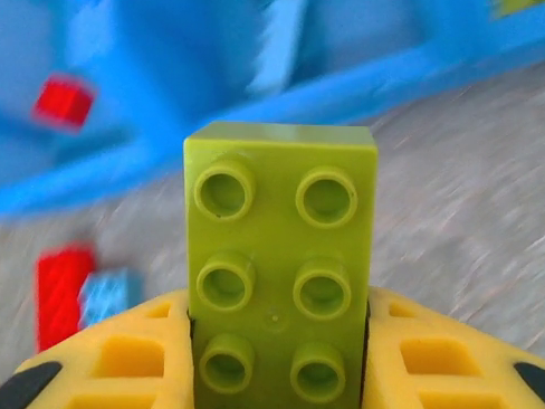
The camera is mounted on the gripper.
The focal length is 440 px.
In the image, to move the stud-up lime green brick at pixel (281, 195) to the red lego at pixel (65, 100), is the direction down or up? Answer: Up.
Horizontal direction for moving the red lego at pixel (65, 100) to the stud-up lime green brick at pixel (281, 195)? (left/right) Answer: Right.
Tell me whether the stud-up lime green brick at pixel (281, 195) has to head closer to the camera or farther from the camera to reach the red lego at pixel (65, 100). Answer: Farther.
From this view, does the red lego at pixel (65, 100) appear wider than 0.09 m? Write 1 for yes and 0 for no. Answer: 0
